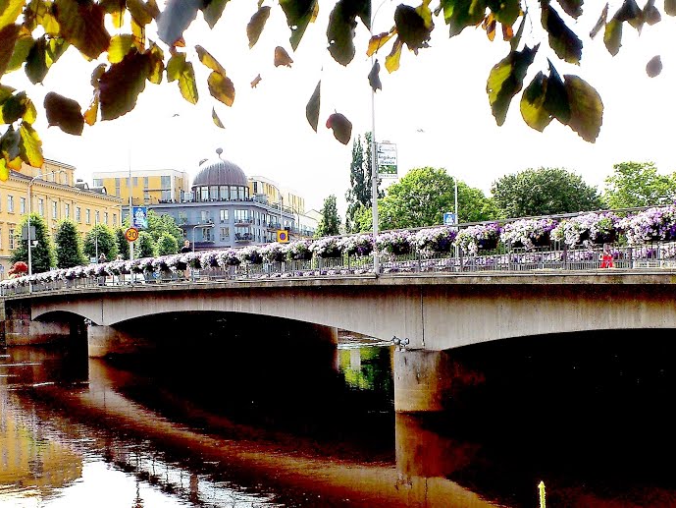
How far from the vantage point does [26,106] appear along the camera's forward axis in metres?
3.56

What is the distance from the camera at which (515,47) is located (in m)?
3.42

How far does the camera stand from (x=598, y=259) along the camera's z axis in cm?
1980

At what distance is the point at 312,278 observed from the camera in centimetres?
2865

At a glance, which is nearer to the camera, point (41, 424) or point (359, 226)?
point (41, 424)

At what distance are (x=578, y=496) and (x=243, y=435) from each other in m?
10.2

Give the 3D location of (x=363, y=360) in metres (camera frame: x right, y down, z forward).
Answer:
(1.17, 4.90, 44.65)

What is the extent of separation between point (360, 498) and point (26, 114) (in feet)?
49.2

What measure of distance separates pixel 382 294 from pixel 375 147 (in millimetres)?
4043

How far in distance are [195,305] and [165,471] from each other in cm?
1869

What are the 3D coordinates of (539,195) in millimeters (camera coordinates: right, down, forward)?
(15015, -4405, 73069)

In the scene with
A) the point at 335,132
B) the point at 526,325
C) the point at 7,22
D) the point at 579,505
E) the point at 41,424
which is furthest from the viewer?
the point at 41,424

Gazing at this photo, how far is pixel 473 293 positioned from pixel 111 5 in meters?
20.8

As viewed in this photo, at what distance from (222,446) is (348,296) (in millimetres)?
6824

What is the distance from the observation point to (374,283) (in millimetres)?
25867

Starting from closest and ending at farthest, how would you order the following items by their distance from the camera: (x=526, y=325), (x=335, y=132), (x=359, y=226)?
(x=335, y=132) < (x=526, y=325) < (x=359, y=226)

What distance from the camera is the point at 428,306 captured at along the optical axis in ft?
82.5

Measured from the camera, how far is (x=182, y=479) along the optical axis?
19.5 meters

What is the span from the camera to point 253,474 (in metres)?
19.8

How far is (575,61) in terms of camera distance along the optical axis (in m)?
3.31

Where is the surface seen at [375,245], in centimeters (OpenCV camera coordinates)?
(102, -24, 2657)

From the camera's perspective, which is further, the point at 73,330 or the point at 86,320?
the point at 73,330
